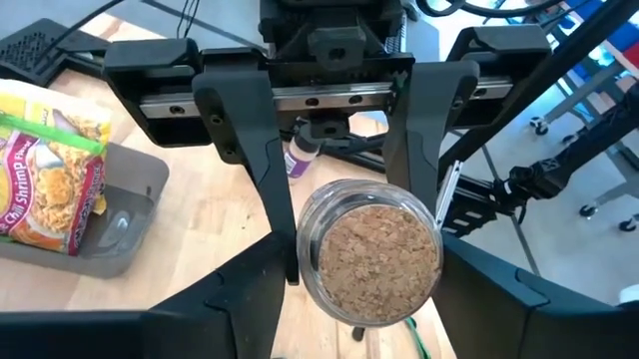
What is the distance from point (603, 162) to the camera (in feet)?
12.287

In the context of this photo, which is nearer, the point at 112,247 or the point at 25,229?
the point at 25,229

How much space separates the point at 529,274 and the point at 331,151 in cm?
60.0

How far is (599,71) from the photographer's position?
3.350 metres

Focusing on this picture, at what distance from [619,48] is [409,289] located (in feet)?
14.183

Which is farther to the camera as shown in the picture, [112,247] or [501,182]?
[501,182]

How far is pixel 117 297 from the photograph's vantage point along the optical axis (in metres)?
0.369

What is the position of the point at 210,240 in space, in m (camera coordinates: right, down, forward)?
(-0.159, 0.082, 0.458)

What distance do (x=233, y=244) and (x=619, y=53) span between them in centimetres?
416.8

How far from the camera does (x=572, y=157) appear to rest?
684 mm

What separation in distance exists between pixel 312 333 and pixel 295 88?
38.8 centimetres

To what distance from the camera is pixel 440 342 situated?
52.6 cm

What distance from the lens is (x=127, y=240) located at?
1.339 feet

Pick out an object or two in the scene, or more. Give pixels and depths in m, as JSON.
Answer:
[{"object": "cork stopper", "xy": [377, 261], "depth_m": 0.081}, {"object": "shrimp noodle packet", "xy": [50, 164], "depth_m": 0.321}, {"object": "grey bin", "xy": [131, 215], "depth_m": 0.428}]

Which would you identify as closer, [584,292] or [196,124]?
[196,124]

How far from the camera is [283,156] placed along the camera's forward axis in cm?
12.2

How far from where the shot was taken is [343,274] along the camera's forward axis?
0.264 ft

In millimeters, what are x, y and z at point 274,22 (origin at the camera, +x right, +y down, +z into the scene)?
(-20, -65, 131)
